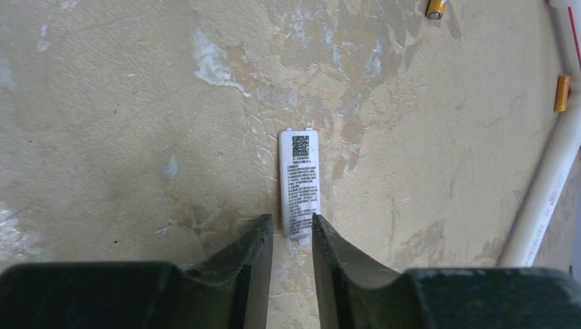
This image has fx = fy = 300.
1. Give the depth of the spot at <565, 239> relative to the camera. Report lengths in cm. Just the number.
52.4
2. Need depth of the spot at <554, 142> from the camera. Report lengths in cm. Just the number.
37.1
3. how about the spot at <486, 213>, is it farther than 20 cm from the camera
Yes
4. Tell me how far into the scene the spot at <146, 187> sits, measured from the camera. Report lengths in cm. Just the number.
12.0
5. distance from camera to the spot at <409, 97>? Report lengths in cm. Just the number.
20.4
6. Could you estimate how far the spot at <451, 32> is from the camera? Report lengths in cm. Just the number.
22.0
